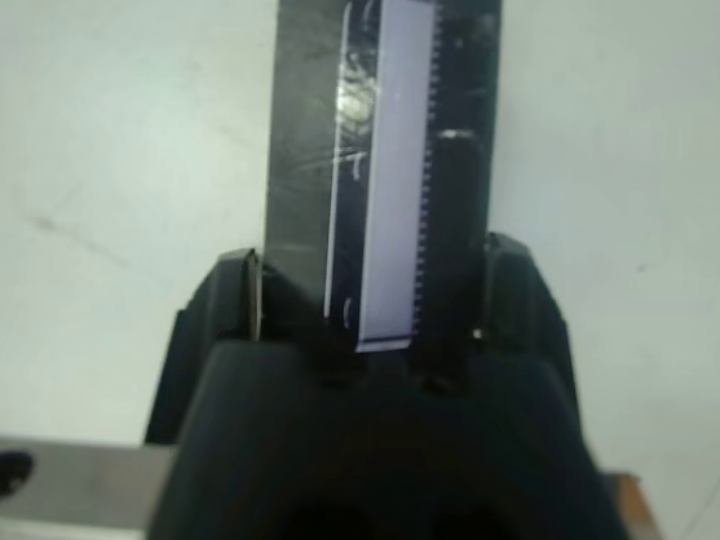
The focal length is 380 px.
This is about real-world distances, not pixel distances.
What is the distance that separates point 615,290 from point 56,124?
0.21 m

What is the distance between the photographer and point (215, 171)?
13.8 centimetres

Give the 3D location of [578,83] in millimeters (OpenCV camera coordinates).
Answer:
(80, -69, 143)

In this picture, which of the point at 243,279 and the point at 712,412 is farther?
the point at 712,412

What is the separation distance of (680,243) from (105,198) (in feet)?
0.68

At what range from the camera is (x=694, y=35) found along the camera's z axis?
145mm

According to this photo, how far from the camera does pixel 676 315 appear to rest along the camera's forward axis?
135 millimetres

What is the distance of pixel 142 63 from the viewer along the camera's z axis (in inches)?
5.55

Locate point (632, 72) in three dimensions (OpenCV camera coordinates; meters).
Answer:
(0.102, -0.073, 0.143)

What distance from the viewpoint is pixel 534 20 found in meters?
0.14

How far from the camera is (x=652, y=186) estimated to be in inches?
5.48

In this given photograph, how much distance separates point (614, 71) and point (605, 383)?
11.4 centimetres

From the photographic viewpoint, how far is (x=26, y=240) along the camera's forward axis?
135 millimetres

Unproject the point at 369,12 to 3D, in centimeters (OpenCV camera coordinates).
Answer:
(0.2, -5.7, 8.6)

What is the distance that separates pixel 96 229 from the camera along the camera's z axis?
136mm

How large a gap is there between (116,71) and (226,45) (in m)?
0.04

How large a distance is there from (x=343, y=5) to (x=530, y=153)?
0.09 m

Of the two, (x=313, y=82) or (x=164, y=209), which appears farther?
(x=164, y=209)

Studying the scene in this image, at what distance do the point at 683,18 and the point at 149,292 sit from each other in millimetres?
225

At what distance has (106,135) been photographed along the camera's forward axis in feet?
0.46
